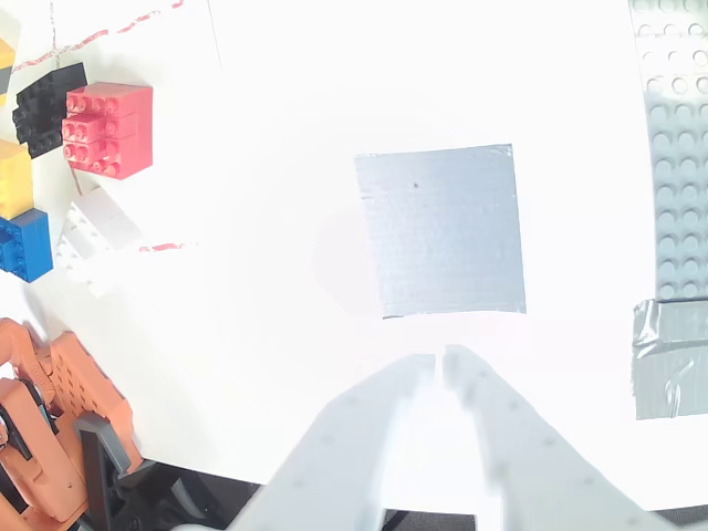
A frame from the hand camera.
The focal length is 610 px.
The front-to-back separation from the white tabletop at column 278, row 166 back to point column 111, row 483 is 7.2 centimeters.
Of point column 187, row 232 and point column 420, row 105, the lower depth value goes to point column 420, row 105.
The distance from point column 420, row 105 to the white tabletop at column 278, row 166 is 5.5 centimeters.
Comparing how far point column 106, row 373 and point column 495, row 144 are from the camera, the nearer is point column 495, row 144.
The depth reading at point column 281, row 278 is 22.2 centimeters.
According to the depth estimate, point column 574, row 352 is 19.6 centimeters from the camera.
